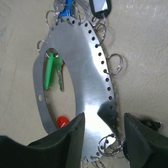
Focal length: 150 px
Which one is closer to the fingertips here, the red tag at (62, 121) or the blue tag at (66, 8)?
I'd say the red tag.
